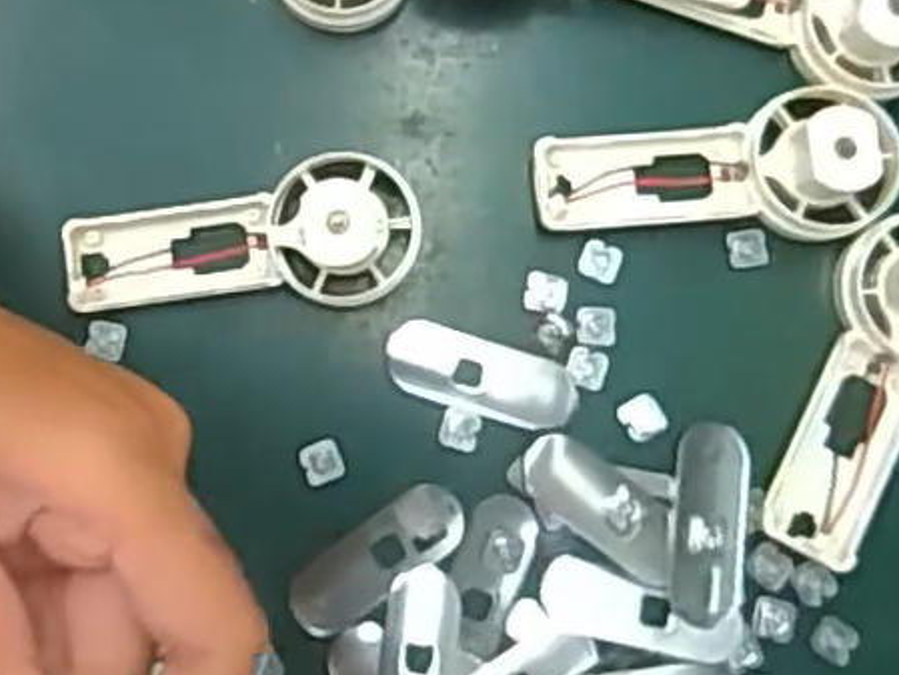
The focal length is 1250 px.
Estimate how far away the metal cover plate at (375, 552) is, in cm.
32.2
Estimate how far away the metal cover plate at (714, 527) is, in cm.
32.1
